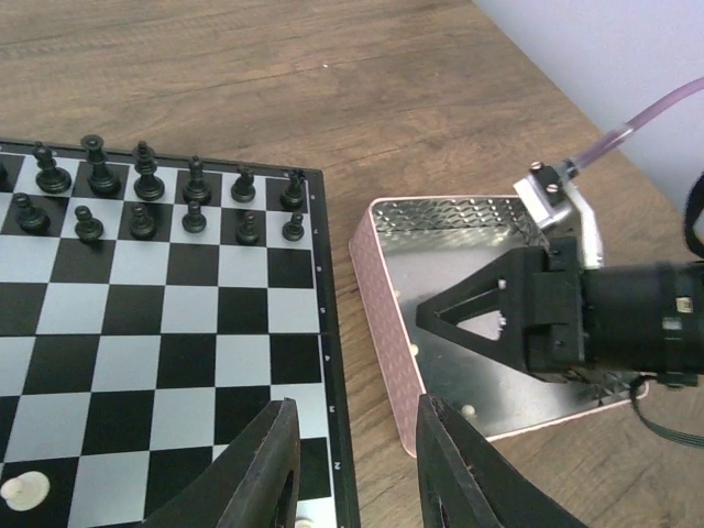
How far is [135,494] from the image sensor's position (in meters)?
0.21

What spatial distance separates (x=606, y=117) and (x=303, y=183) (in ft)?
1.52

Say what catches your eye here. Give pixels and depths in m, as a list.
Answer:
- board (165,319): 0.257 m
- wood-grain table (330,88): 0.430 m

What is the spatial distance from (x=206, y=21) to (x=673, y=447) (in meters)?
0.56

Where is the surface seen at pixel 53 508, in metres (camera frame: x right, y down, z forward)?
(-0.141, 0.112, 0.199)

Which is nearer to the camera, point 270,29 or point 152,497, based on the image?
point 152,497

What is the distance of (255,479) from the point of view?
0.06 metres

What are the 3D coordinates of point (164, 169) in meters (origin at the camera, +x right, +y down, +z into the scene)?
(-0.138, -0.070, 0.309)

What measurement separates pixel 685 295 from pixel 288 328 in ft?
0.70

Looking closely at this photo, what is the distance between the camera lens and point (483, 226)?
15.21 inches

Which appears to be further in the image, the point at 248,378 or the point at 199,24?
the point at 199,24

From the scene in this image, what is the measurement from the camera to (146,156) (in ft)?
0.87

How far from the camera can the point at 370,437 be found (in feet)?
0.89

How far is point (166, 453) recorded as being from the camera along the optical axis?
0.730 feet

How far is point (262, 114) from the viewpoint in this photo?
15.22 inches

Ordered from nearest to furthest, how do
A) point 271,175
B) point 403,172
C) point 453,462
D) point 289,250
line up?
1. point 453,462
2. point 289,250
3. point 271,175
4. point 403,172

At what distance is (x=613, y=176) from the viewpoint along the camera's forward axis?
0.49 m
